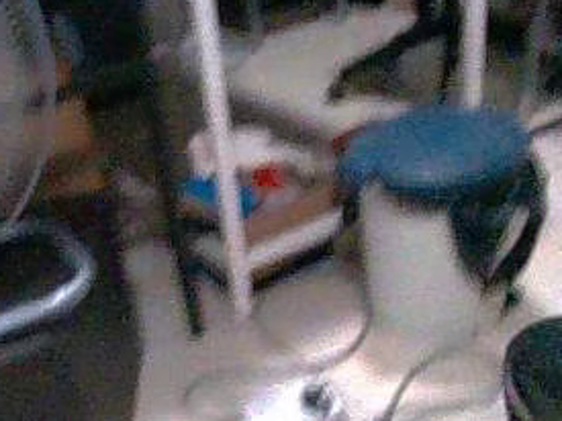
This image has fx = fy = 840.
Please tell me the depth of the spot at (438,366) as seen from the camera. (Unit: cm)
Around 120.1 cm.

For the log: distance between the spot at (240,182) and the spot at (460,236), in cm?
My estimate is 38.6 cm.

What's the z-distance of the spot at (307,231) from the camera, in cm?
135.4 cm.

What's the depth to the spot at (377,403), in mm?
Estimated at 1149 mm.

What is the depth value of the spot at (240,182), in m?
Approximately 1.359 m.

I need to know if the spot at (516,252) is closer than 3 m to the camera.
Yes

